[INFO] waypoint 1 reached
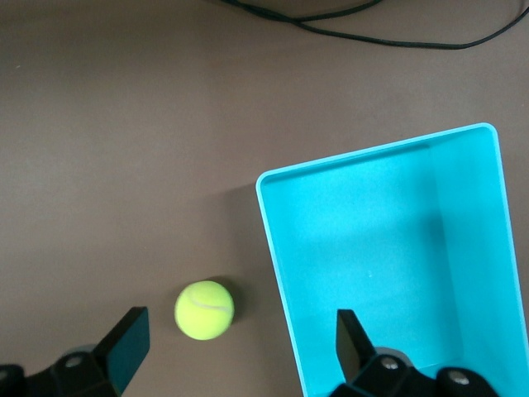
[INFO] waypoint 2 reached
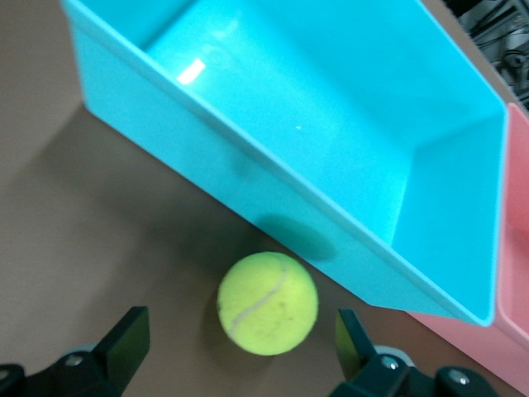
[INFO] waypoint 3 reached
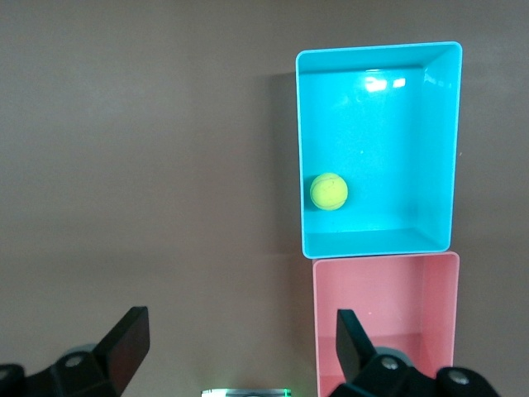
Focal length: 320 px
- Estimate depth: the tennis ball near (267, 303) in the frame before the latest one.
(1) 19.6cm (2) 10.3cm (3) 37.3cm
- 1
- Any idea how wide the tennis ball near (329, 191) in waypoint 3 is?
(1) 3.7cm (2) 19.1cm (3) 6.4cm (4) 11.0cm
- 3
